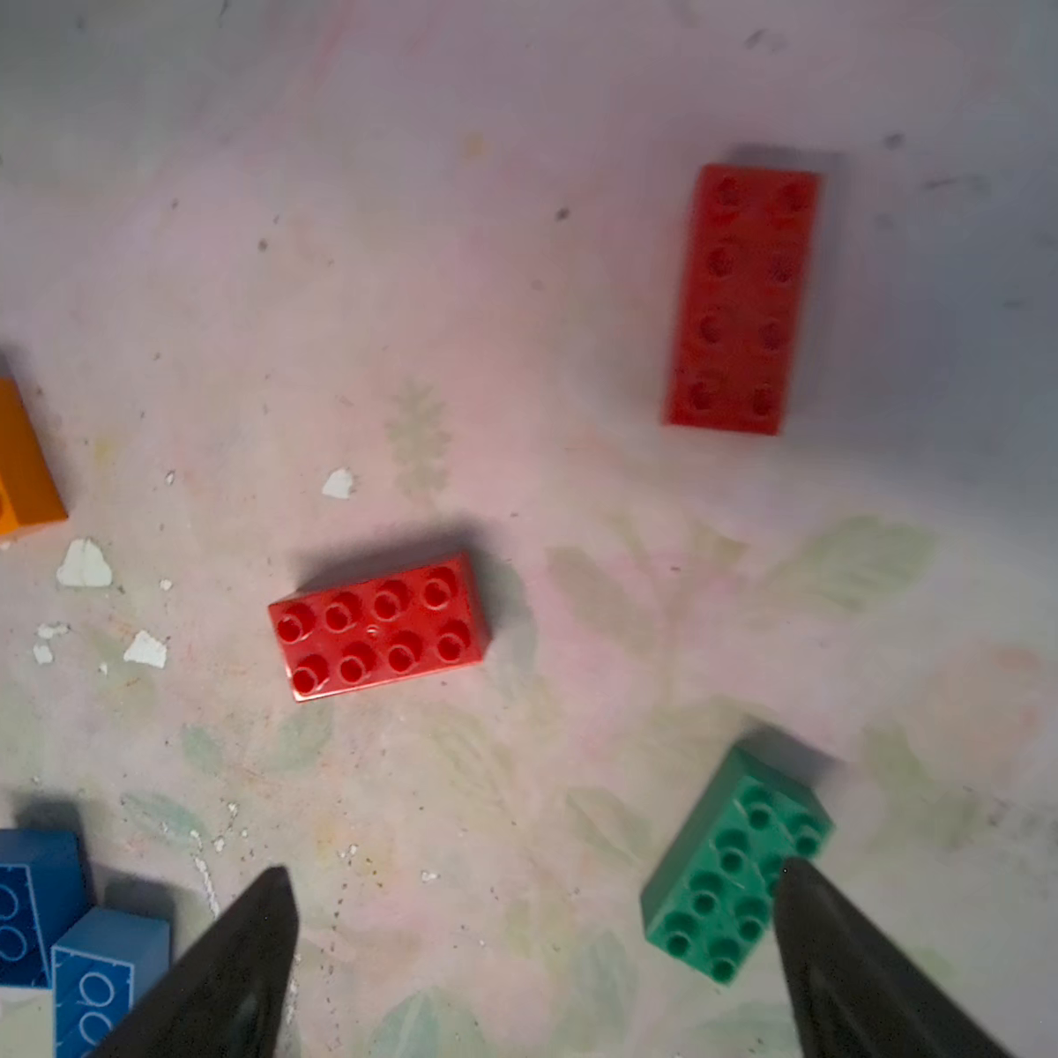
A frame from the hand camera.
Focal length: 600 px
Question: open gripper how much for the red studded plastic brick at (755, 207) (centimetres)? Tell me briefly.
Answer: About 3 centimeters, judging by the image.

